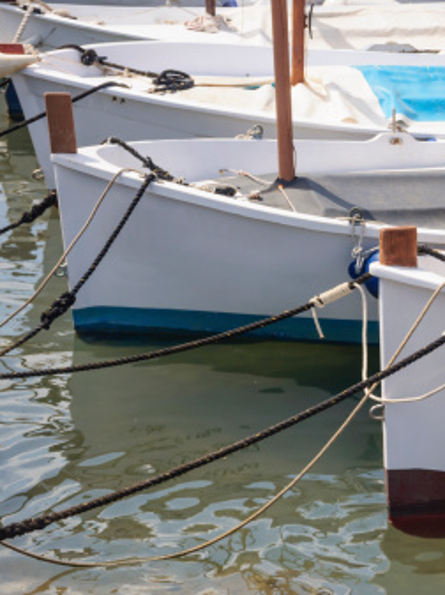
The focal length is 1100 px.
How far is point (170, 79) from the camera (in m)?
10.062
